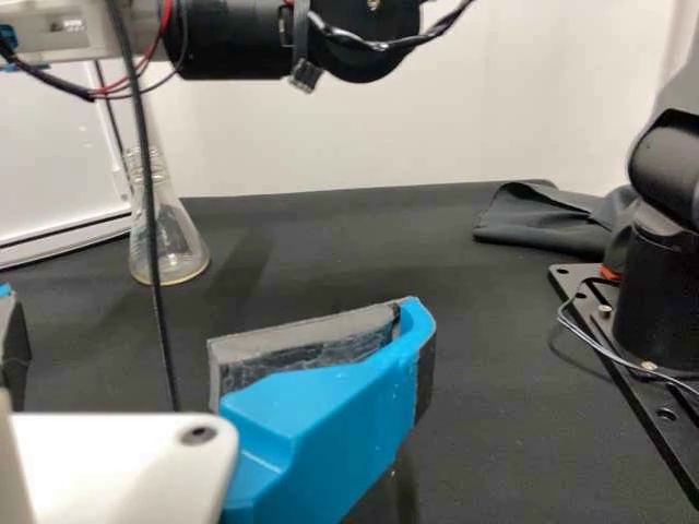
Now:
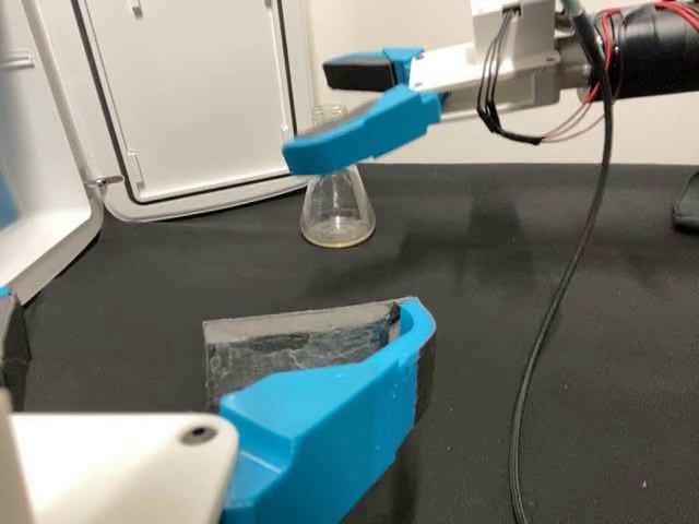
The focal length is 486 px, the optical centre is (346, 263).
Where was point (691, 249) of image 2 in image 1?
[483, 256]
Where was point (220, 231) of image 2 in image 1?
[46, 281]
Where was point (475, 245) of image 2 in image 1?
[304, 269]
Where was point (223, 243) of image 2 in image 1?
[47, 293]
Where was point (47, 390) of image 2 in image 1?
out of view
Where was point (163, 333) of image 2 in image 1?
out of view
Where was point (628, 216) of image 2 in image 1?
[439, 231]
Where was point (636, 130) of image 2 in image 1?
[451, 154]
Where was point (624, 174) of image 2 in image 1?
[444, 193]
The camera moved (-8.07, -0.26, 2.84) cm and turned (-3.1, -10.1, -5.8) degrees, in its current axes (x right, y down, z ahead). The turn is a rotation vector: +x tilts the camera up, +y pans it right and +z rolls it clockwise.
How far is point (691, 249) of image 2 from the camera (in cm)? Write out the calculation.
Same point in image 1: (483, 256)
Lens distortion: too large to triangulate
Estimated depth ≈ 45.2 cm
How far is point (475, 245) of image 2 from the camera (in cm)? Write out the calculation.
Same point in image 1: (304, 269)
Lens distortion: small
Without the rotation = (304, 269) rotated by (3.1, 10.1, 5.8) degrees = (391, 243)
Parallax in x = 391 - 475 = -84 px
Pixels from centre = 391 - 346 = 45 px
Depth = (focal length · move right - pixels from centre · move ahead) / parallax = (486 · (-8.07) - 45 · 2.84) / (-84) = (-3922.02 - 127.8) / (-84) = -4049.82 / (-84) = 48.2 cm
